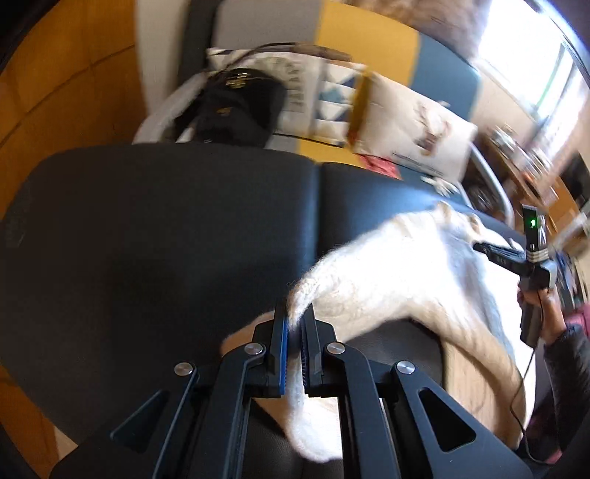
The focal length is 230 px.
Who's closer to the camera, point (224, 372) or point (440, 113)?
Point (224, 372) is the nearer one.
From where the camera stands, is point (255, 346) or point (431, 186) closer?
The nearer one is point (255, 346).
How far off is point (364, 123) from whoever took this picture, in mm?
That's 682 mm.
